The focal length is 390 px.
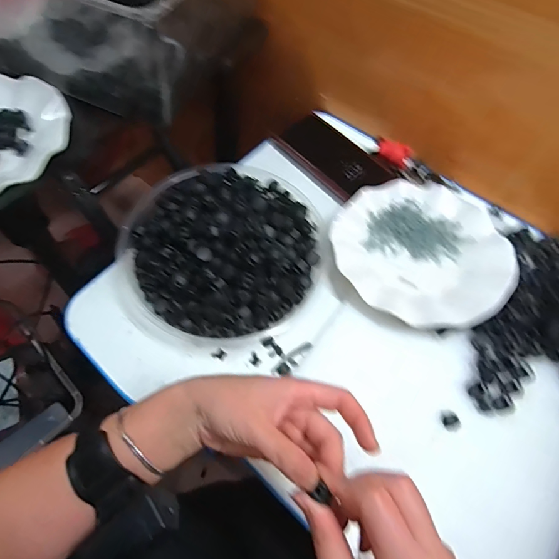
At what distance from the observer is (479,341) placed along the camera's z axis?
44.5cm

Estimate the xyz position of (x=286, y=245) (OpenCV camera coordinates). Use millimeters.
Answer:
(4, -40, 450)

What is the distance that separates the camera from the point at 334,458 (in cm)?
28.4

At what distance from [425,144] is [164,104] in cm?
35.5

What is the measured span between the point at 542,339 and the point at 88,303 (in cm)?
47.8

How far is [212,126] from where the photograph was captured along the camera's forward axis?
0.59m

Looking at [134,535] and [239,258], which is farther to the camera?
[239,258]

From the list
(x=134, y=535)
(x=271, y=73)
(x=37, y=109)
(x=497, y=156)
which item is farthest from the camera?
(x=271, y=73)

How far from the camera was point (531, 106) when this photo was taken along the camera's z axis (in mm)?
457

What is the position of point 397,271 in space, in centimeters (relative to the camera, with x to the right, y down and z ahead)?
(12.8, -1.2, 47.1)

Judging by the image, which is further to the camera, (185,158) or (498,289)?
(185,158)

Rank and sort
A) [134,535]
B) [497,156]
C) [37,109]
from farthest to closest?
[497,156] > [37,109] > [134,535]

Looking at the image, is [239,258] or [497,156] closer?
[239,258]

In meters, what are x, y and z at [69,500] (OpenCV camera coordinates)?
(-0.154, 0.159, 0.276)

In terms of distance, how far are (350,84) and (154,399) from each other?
1.578 ft

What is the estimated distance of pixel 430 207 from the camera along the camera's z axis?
19.99 inches

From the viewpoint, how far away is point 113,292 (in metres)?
0.42

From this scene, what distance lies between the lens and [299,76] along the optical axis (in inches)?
22.16

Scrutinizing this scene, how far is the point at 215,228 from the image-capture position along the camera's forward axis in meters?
0.41

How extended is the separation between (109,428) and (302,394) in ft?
0.49

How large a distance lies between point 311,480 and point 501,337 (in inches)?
11.45

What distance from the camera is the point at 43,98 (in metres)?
0.40

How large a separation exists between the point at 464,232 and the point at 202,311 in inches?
12.57
